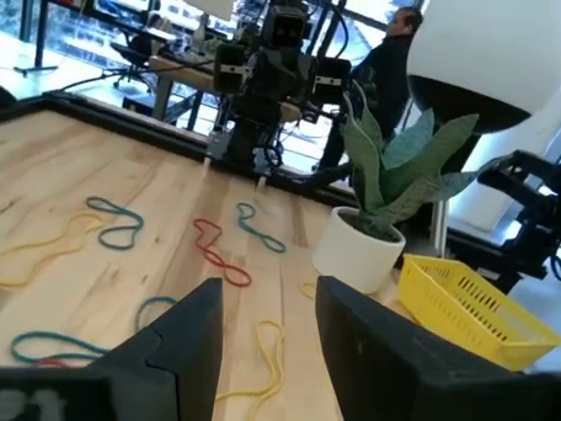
### How far is it, along the gripper's heading, from the fingertips to the yellow bin at pixel (x=452, y=300)? (Unit: inches)
roughly 10.8 in

### what's the side-to-side gap from the fingers to the yellow bin at pixel (x=452, y=300)
(Unit: inches)
right: 8.6 in

### Tell me whether the jaws would still fall short of the white pot at pixel (x=353, y=257) once pushed 20 in along their axis.
no

